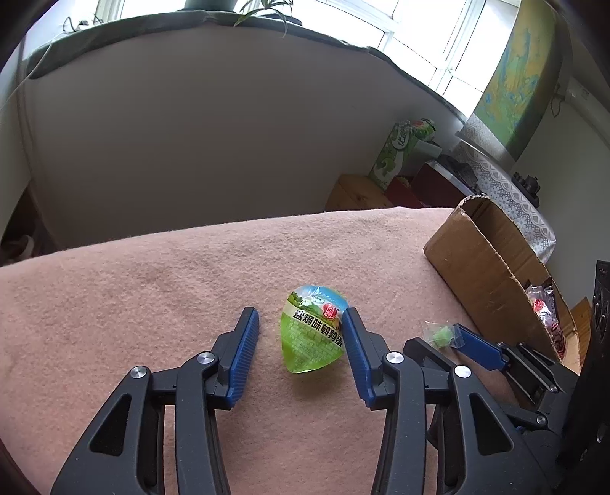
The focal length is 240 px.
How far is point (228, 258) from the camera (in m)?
0.145
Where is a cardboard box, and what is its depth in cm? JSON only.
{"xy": [479, 251], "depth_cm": 15.0}
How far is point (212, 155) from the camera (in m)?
0.524
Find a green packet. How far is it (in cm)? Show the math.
Position in the image: (310, 322)
Endpoints: (280, 327), (340, 332)
Span in pixels = √((340 − 280)² + (332 − 327)²) = 60 px
Actual span ≈ 3.0 cm
Depth = focal length × actual span ÷ span in pixels = 240 × 3.0 ÷ 60 = 12.0 cm
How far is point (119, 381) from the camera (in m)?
0.077
